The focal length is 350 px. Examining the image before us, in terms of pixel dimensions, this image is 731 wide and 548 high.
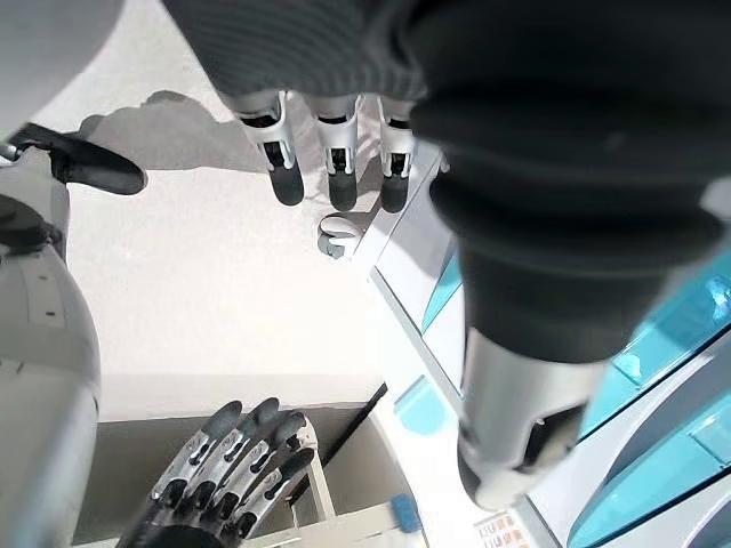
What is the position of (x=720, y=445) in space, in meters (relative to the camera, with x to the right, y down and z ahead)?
(0.273, 0.111, 0.264)

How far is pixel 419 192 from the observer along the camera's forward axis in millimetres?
601

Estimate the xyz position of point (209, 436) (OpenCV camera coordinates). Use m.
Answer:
(-0.084, 0.077, 0.199)

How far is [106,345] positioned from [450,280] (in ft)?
2.685

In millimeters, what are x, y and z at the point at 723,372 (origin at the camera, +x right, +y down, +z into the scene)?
(279, 56, 269)

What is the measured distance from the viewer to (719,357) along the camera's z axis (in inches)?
10.70

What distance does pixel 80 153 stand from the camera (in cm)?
60.7

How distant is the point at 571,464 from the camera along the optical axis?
35.4cm

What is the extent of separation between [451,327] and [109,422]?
3.331 ft

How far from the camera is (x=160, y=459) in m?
1.173

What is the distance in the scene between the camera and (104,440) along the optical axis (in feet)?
3.376

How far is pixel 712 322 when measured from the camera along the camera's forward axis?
0.909 ft

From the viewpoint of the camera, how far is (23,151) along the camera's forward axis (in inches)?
21.63

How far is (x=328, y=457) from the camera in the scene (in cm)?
161.7
